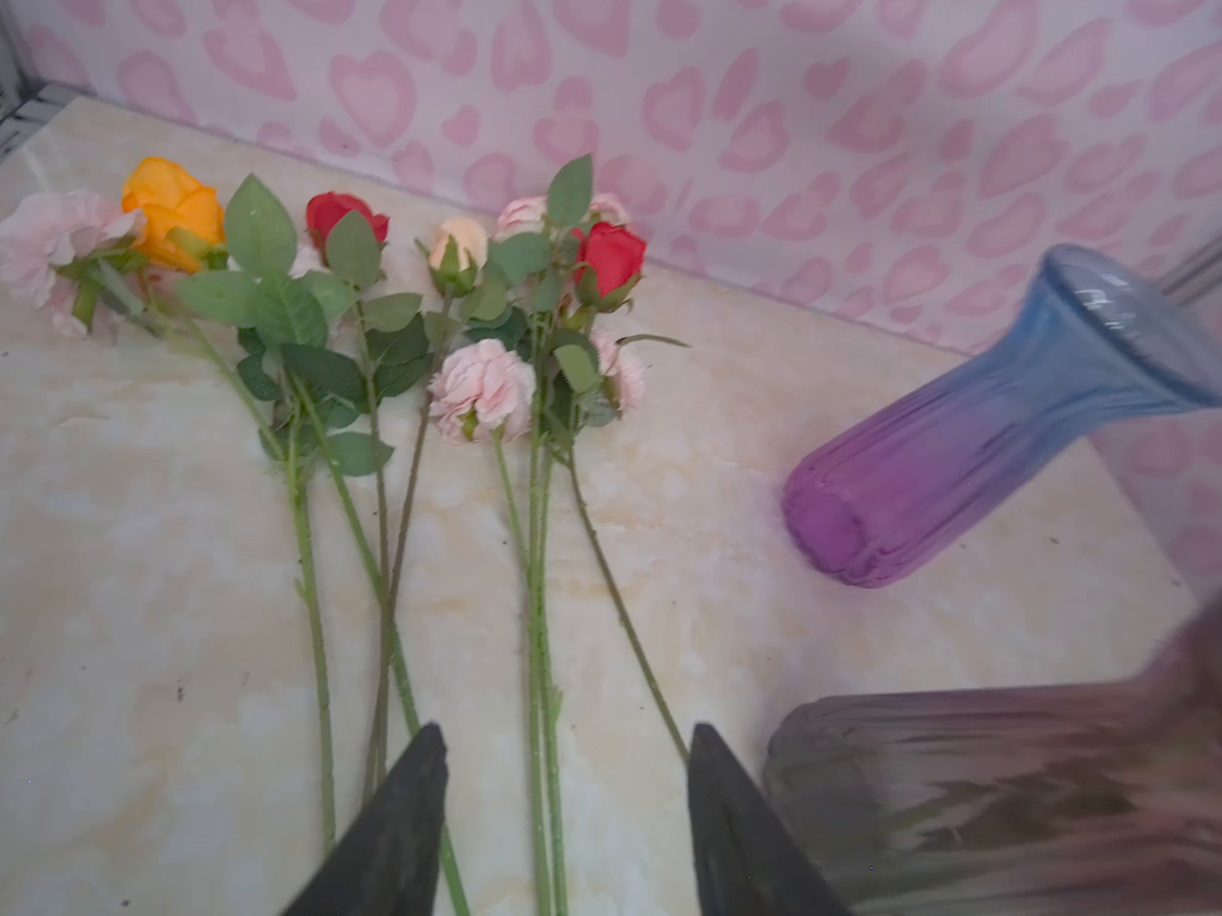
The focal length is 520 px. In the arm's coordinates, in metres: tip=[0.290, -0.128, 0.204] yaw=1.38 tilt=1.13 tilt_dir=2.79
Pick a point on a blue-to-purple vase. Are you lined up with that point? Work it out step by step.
Blue-to-purple vase: pixel (1001, 444)
Going straight down, the gripper lands at: (428, 828)
Gap right in the image ≈ 0.274 m
Gap up in the image ≈ 0.159 m
Image right, in the arm's axes = (cos(yaw), sin(yaw)) = (cos(1.38), sin(1.38)) = (0.190, 0.982)
Image up, in the arm's axes = (-sin(yaw), cos(yaw)) = (-0.982, 0.190)
Move = gap right × image right + gap up × image up = 0.274 × (0.190, 0.982) + 0.159 × (-0.982, 0.190) = (-0.104, 0.299) m
Target = tip + move = (0.290, -0.128) + (-0.104, 0.299) = (0.186, 0.171) m
Distance to move = √((-0.104)² + 0.299²) = 0.317 m
Lined up (within 0.02 m)? 0.317 ≥ 0.02, so no
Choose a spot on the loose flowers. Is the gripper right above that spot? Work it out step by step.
Loose flowers: pixel (483, 388)
Going straight down, the gripper lands at: (428, 828)
Gap right in the image ≈ -0.002 m
Gap up in the image ≈ 0.218 m
Image right, in the arm's axes = (cos(yaw), sin(yaw)) = (cos(1.38), sin(1.38)) = (0.190, 0.982)
Image up, in the arm's axes = (-sin(yaw), cos(yaw)) = (-0.982, 0.190)
Move = gap right × image right + gap up × image up = -0.002 × (0.190, 0.982) + 0.218 × (-0.982, 0.190) = (-0.214, 0.039) m
Target = tip + move = (0.290, -0.128) + (-0.214, 0.039) = (0.076, -0.089) m
Distance to move = √((-0.214)² + 0.039²) = 0.218 m
Lined up (within 0.02 m)? 0.218 ≥ 0.02, so no
